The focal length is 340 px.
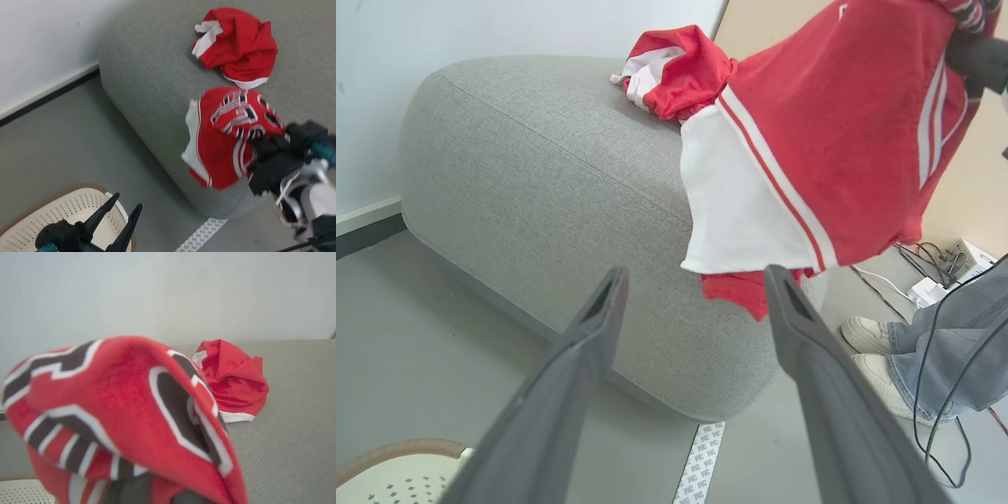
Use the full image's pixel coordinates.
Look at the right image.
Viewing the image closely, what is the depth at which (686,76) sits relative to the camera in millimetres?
440

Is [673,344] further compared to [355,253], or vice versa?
[355,253]

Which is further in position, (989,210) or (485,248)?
(989,210)

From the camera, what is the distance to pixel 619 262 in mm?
368

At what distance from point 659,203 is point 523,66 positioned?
0.28 meters

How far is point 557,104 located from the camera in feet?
1.36

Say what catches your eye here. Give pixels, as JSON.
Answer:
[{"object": "jersey", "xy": [832, 140]}]

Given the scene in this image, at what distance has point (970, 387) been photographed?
1.824ft

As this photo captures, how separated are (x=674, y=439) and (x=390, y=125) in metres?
0.63

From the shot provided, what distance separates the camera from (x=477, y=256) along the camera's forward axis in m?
0.44

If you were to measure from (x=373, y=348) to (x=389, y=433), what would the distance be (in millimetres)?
122

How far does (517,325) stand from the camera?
544 millimetres

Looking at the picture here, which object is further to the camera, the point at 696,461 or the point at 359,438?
the point at 696,461

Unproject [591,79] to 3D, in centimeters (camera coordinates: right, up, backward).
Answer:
(-11.2, 24.2, -48.6)

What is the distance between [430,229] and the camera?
0.46 metres

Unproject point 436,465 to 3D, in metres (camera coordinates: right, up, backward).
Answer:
(-0.198, -0.179, -0.278)

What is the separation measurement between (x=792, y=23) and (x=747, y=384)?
4.171ft

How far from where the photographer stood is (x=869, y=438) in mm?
56
